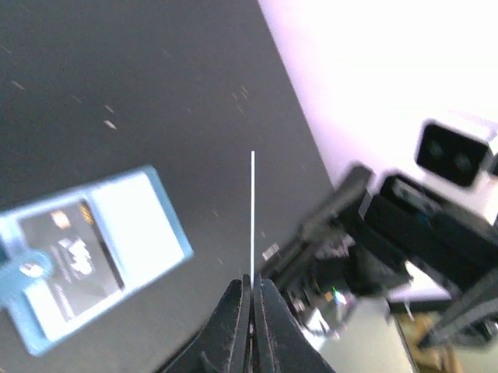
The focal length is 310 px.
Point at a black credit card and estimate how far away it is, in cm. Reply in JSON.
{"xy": [85, 276], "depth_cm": 24.0}
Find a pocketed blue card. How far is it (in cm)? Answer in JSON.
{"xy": [110, 233], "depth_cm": 26.6}
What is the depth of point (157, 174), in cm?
33.7
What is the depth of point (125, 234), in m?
0.278
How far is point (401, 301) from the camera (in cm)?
77.2
